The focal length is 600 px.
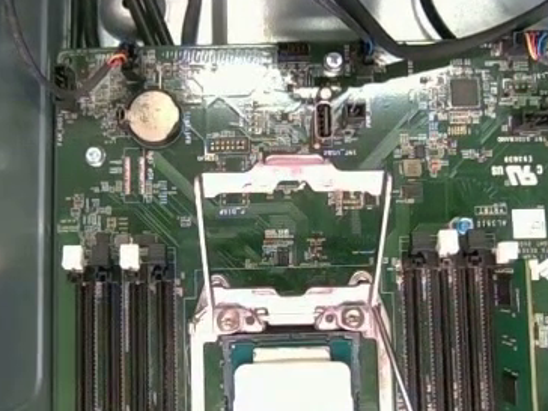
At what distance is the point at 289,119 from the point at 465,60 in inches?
2.95

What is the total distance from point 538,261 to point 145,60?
0.174 meters

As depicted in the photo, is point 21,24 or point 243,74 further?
point 243,74

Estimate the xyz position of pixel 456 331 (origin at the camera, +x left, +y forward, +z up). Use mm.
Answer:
(-69, 224, -48)

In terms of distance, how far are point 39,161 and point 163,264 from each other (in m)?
0.063

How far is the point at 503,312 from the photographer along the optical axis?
214mm

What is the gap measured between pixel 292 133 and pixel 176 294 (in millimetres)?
77

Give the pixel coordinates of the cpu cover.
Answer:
(291, 170)

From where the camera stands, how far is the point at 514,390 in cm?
20.6

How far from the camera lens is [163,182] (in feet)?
0.765

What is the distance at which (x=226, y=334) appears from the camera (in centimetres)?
22.2

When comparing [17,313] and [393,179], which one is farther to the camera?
[393,179]

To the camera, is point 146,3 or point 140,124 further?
point 146,3

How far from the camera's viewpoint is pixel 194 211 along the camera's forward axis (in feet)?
0.761

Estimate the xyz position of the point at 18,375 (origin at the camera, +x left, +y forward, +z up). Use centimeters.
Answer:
(8.7, 20.1, -5.8)

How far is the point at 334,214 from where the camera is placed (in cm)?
23.2

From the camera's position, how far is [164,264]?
21.3 centimetres

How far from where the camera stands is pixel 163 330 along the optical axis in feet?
0.734
